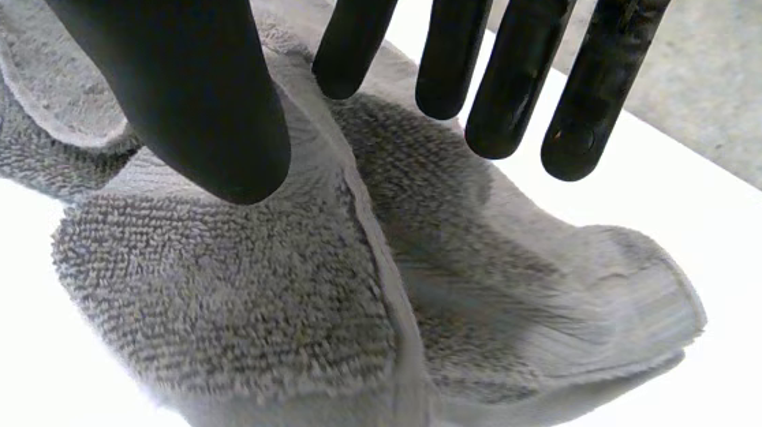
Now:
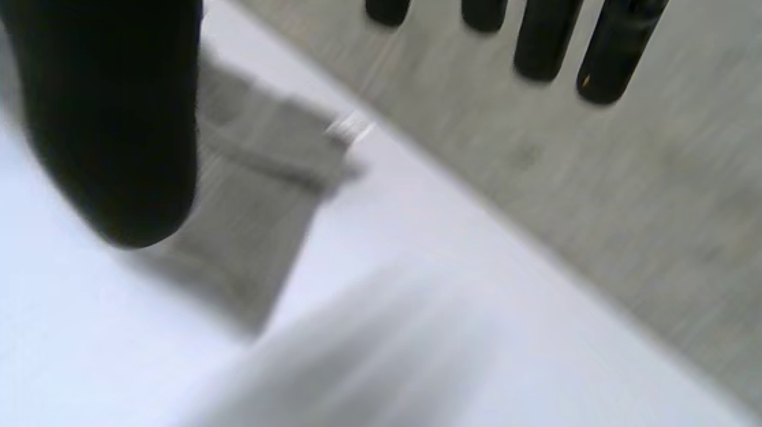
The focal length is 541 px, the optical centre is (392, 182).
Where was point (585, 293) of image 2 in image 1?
[665, 140]
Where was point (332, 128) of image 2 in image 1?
hidden
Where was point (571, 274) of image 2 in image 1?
[649, 125]
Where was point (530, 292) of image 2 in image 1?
[616, 140]
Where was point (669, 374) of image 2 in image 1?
[752, 201]
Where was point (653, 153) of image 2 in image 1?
out of view
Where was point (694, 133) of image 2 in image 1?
out of view
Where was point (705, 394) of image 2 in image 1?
out of view
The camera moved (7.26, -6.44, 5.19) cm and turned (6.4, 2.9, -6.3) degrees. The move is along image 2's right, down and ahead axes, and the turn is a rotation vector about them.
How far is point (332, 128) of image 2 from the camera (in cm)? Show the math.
In image 1: hidden, so can't triangulate
Estimated depth: about 57.8 cm
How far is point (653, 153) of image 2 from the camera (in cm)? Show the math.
In image 1: out of view, so can't triangulate
Estimated depth: about 51.9 cm
